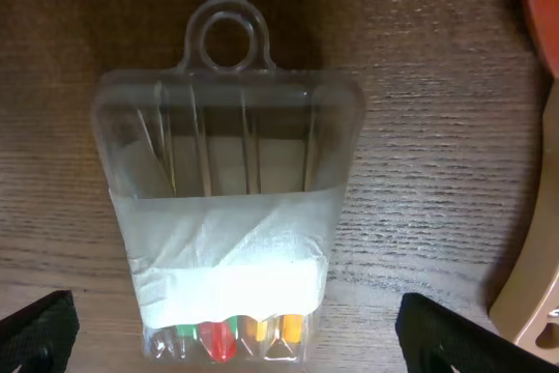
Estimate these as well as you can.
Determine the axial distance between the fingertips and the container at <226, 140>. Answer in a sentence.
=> To be level with the container at <226, 140>, the gripper must still advance 0.034 m.
